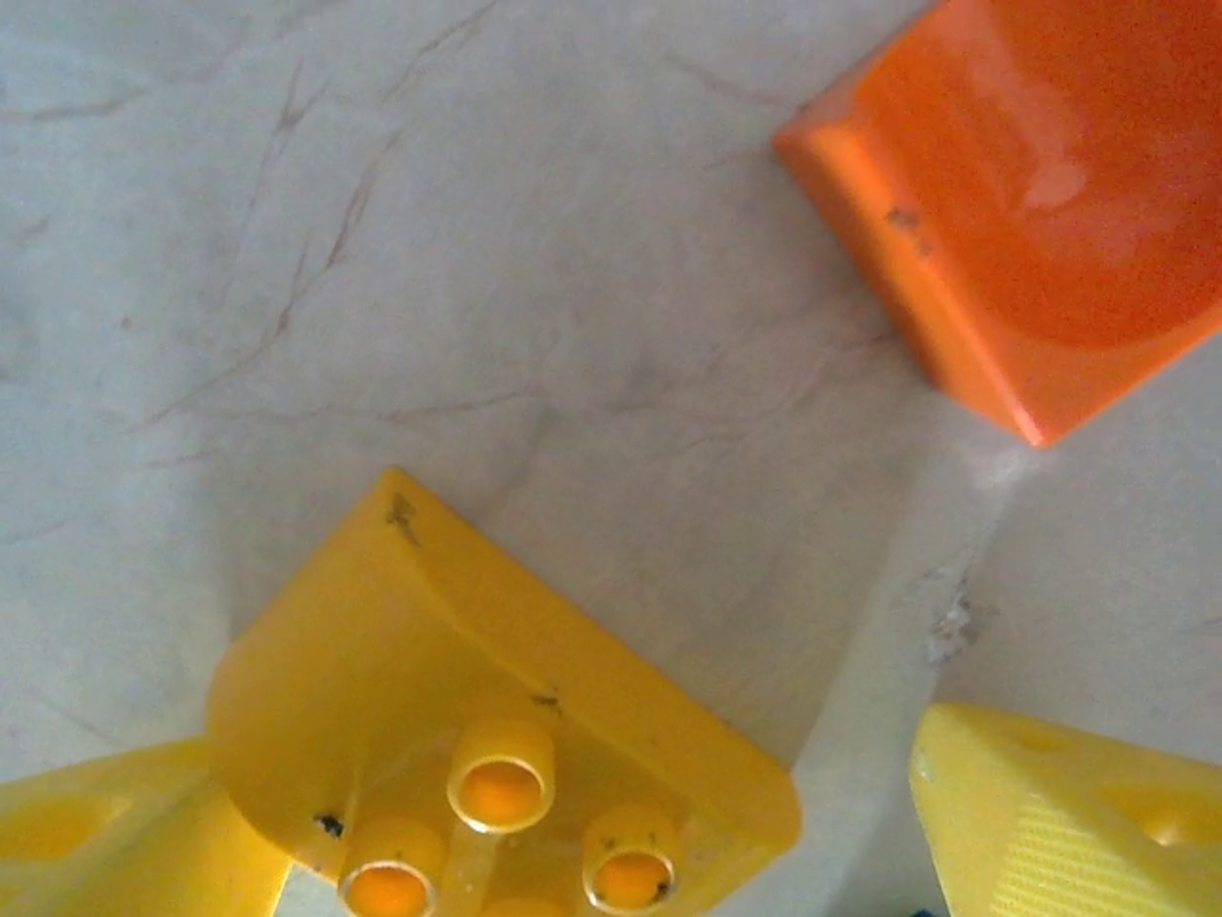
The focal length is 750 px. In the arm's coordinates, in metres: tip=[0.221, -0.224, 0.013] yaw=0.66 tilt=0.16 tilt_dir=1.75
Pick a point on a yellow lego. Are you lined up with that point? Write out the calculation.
Yellow lego: pixel (480, 717)
Spot straight below the gripper: (606, 744)
Offset right in the picture ≈ -0.013 m
Offset up in the picture ≈ 0.019 m
Picture right, in the arm's axes = (cos(yaw), sin(yaw)) = (cos(0.66), sin(0.66)) = (0.790, 0.613)
Picture up, in the arm's axes = (-sin(yaw), cos(yaw)) = (-0.613, 0.790)
Move = offset right × picture right + offset up × picture up = -0.013 × (0.790, 0.613) + 0.019 × (-0.613, 0.790) = (-0.022, 0.007) m
Target = tip + move = (0.221, -0.224) + (-0.022, 0.007) = (0.199, -0.217) m
Length of the move = √((-0.022)² + 0.007²) = 0.023 m
Lined up (within 0.02 m)? 0.023 ≥ 0.02, so no
